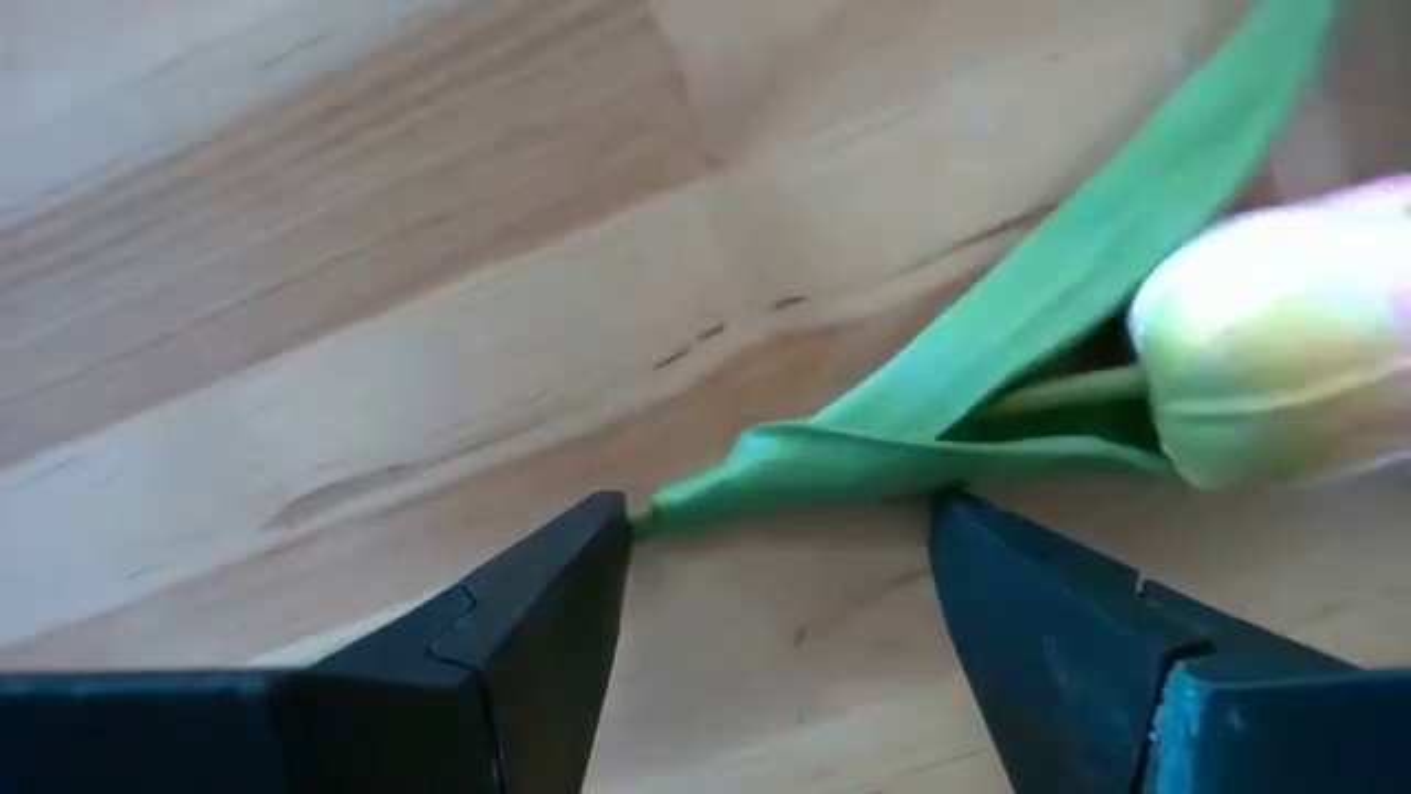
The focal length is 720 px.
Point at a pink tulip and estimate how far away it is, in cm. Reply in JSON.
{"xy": [1277, 351], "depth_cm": 8.5}
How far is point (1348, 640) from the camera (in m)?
0.116
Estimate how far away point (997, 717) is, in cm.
8.6
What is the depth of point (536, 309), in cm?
11.1
